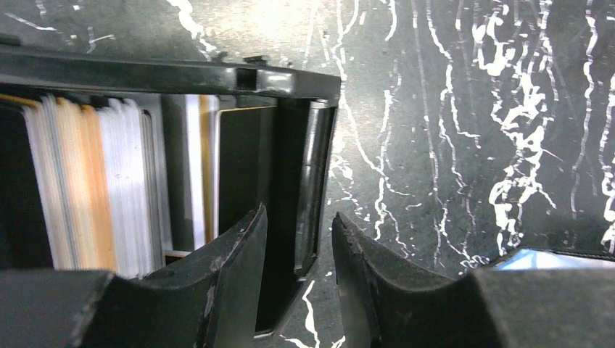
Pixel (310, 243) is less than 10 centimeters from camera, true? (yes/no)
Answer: No
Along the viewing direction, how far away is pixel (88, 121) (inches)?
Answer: 4.9 inches
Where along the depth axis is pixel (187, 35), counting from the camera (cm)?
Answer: 16.0 centimeters
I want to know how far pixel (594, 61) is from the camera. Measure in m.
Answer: 0.254 meters
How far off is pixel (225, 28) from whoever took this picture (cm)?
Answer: 16.4 centimeters
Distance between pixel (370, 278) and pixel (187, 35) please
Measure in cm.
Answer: 15.1 centimeters
